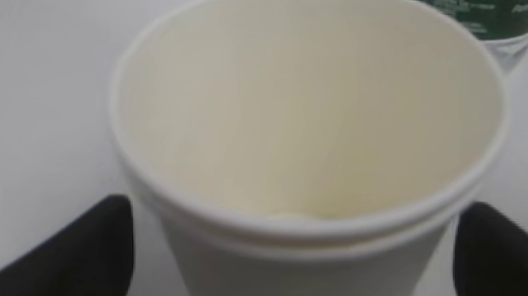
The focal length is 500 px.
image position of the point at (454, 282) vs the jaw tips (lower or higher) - lower
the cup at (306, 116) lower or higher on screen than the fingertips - higher
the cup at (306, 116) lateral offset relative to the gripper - 0.002m right
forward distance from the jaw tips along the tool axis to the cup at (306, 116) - 0.022m
